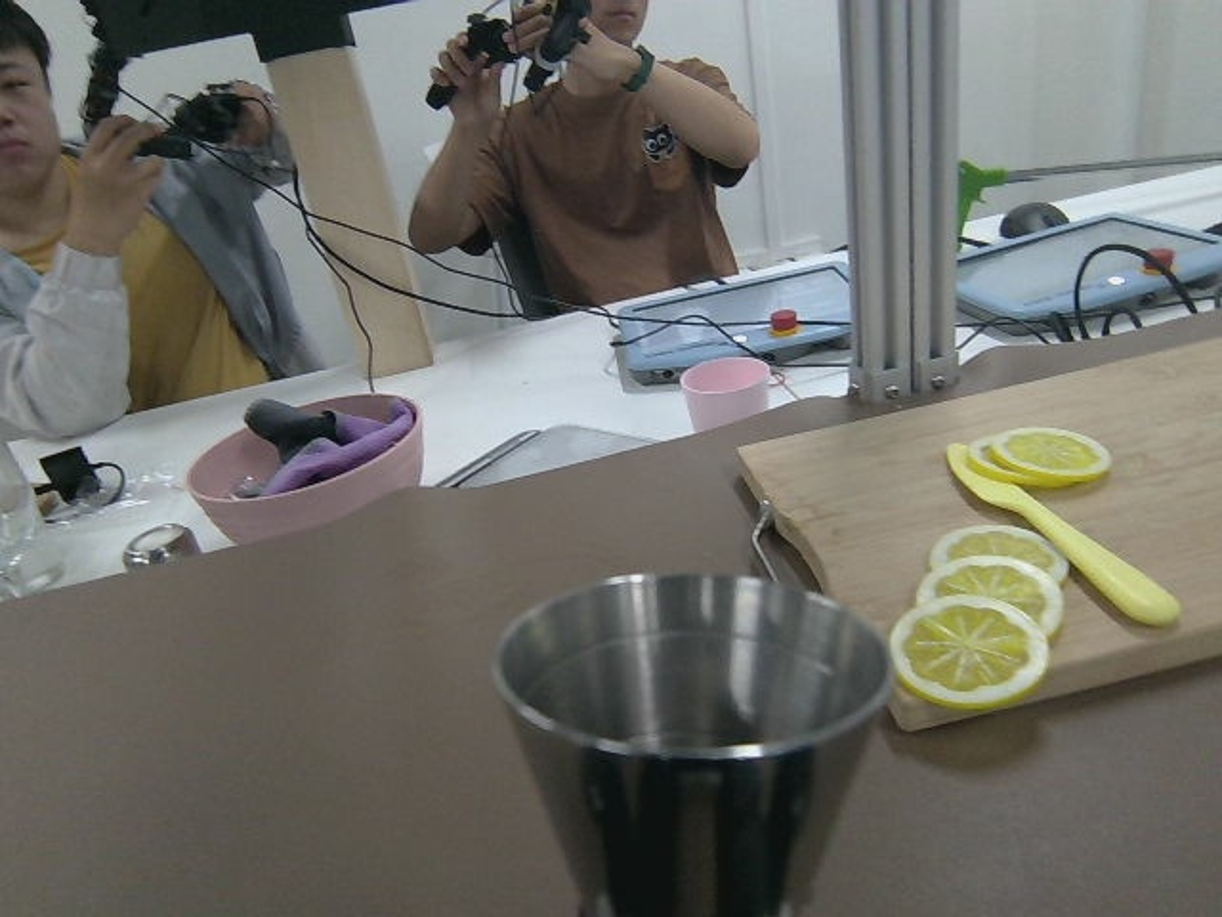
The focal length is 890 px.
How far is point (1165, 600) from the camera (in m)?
0.35
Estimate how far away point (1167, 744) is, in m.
0.32
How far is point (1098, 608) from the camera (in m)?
0.36
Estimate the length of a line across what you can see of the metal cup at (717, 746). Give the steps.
Actual span ≈ 5.5 cm
Edges: (522, 746), (862, 746)
Span in the image = 862 - 522 = 340 px
